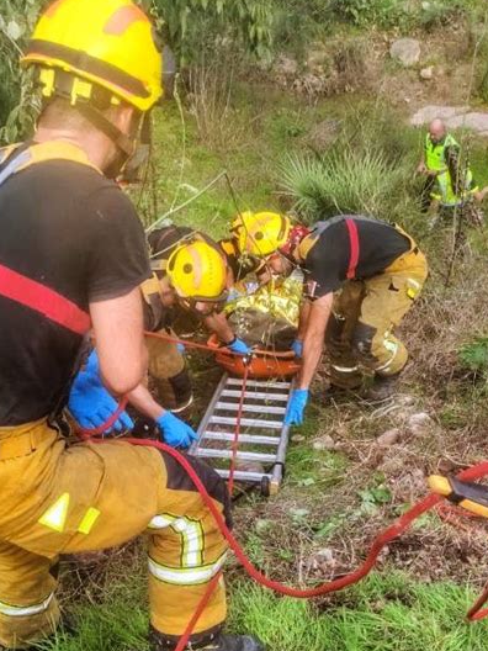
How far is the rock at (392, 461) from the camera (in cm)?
357.0
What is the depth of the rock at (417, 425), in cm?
401.0
